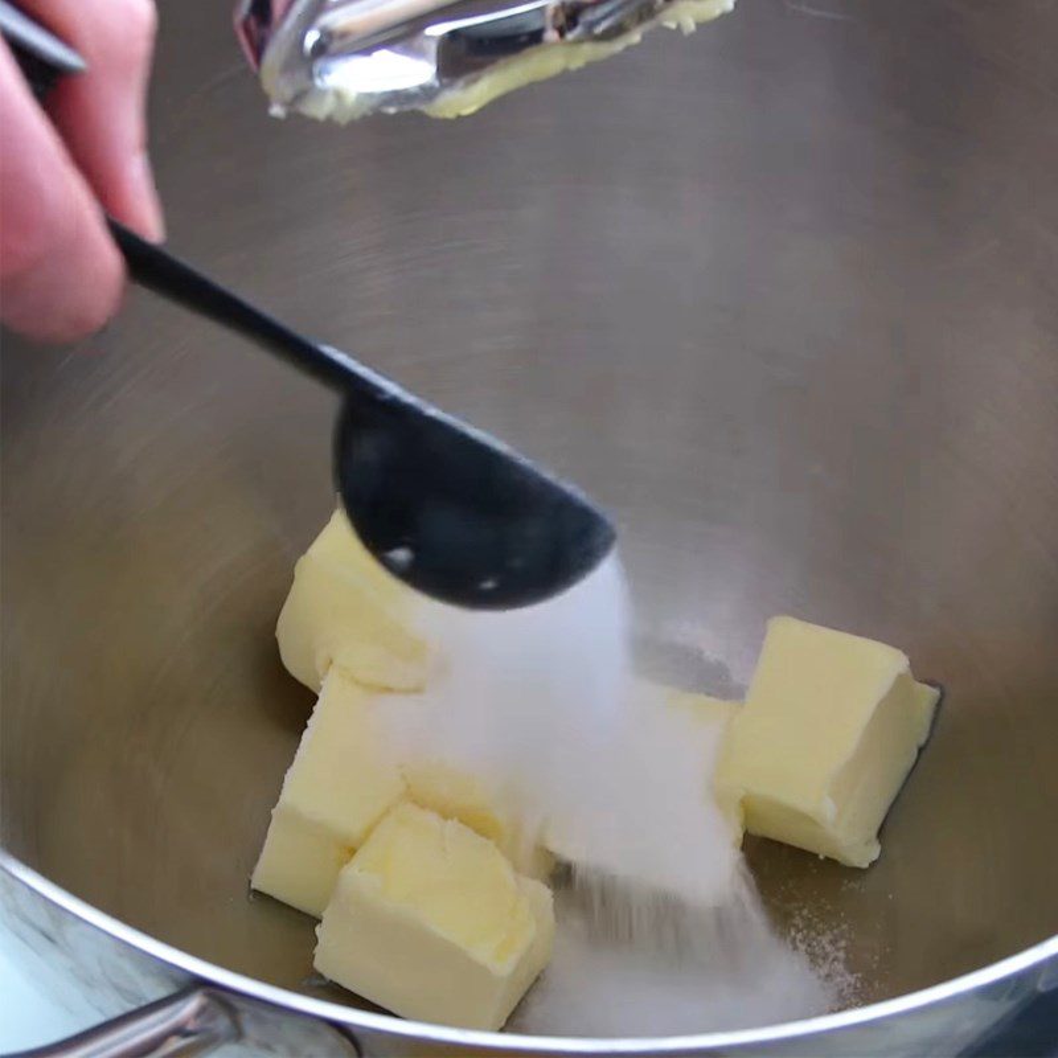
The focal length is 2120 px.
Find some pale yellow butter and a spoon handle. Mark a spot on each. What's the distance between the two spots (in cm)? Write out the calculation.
Pale yellow butter: at (823, 739), depth ~ 38.8 cm
Spoon handle: at (226, 307), depth ~ 31.8 cm
Difference across the image ~ 12.3 cm
Depth difference = 38.8 - 31.8 = 7.0 cm
Distance = sqrt(difference across the image**2 + depth difference**2) = sqrt(12.3**2 + 7.0**2) = 14.2 cm
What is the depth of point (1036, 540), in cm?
40.6
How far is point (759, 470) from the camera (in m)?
0.443
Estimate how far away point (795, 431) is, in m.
0.438
